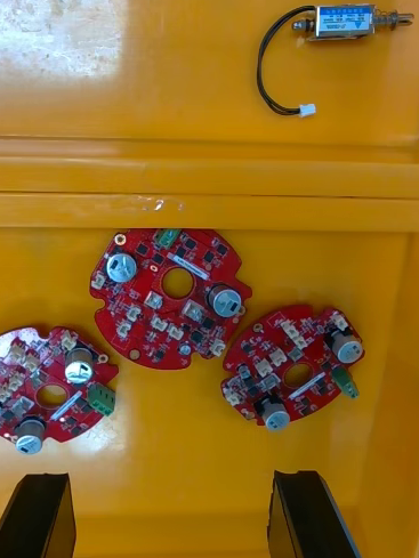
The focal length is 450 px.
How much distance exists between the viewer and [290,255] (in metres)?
0.274

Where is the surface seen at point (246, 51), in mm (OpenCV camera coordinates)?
(19, -119, 235)

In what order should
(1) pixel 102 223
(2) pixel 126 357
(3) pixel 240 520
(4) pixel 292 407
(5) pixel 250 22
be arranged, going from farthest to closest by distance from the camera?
(3) pixel 240 520, (4) pixel 292 407, (2) pixel 126 357, (5) pixel 250 22, (1) pixel 102 223

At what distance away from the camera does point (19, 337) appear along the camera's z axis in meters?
0.259

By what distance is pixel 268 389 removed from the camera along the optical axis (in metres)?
0.292

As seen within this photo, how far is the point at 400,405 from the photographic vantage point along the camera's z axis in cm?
29.5

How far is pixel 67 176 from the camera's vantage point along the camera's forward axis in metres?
0.181

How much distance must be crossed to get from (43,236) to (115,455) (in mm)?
159

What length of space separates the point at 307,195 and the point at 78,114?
128mm

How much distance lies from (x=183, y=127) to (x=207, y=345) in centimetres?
12.7

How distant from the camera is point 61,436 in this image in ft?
0.953

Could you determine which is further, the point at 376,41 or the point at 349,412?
the point at 349,412

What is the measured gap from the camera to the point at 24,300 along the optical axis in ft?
0.854

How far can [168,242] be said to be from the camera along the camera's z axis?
0.255 m

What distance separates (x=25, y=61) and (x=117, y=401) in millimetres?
207

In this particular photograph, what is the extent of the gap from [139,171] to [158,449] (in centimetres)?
20.3

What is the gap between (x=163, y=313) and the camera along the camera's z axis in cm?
26.4

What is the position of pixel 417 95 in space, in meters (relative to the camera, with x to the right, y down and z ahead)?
(0.115, -0.102, 0.255)

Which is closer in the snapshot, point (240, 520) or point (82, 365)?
point (82, 365)

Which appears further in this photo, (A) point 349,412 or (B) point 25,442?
(A) point 349,412

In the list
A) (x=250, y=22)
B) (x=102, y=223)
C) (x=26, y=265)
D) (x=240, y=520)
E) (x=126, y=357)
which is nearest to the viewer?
(x=102, y=223)

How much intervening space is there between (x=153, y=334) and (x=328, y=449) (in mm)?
159

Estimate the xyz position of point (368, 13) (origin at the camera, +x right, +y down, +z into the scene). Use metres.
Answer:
(0.077, -0.130, 0.222)
